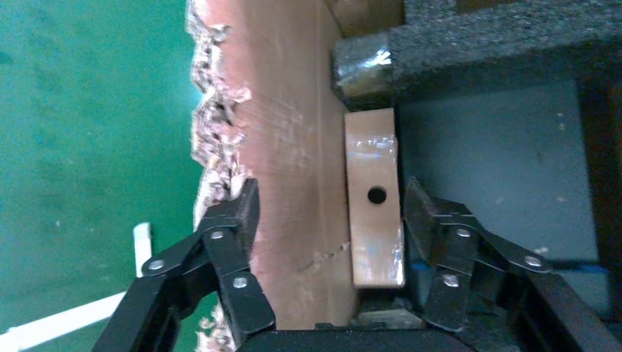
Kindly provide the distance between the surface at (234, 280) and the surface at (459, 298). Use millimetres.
62

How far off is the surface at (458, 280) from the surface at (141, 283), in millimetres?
91

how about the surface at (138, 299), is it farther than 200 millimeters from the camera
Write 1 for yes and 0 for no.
0

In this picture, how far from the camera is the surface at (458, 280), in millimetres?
89

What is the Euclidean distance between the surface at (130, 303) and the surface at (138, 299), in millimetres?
2

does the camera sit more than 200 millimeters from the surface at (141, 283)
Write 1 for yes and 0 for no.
0

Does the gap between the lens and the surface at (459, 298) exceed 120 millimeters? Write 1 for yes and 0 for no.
0

